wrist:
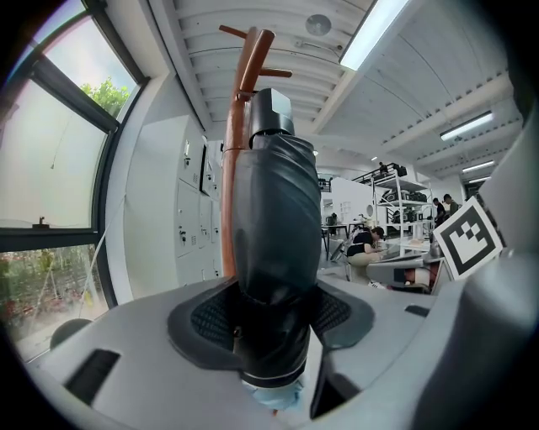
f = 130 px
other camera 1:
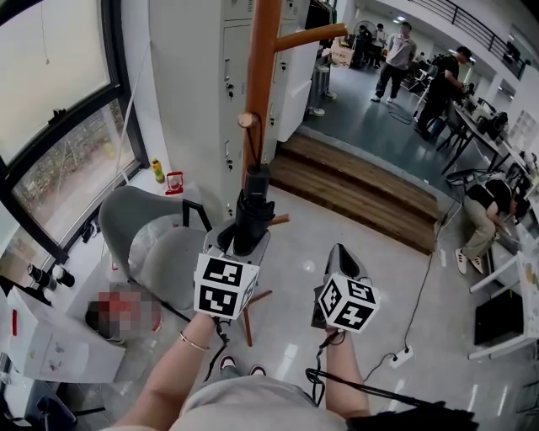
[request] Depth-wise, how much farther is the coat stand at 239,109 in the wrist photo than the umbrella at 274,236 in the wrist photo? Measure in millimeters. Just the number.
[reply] 46
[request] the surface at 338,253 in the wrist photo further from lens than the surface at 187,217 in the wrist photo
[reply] Yes
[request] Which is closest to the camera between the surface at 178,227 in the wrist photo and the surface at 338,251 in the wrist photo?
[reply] surface at 178,227 in the wrist photo
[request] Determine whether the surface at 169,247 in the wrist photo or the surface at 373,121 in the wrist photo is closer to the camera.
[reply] surface at 169,247 in the wrist photo
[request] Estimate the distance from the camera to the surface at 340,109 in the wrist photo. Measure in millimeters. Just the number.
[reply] 1543
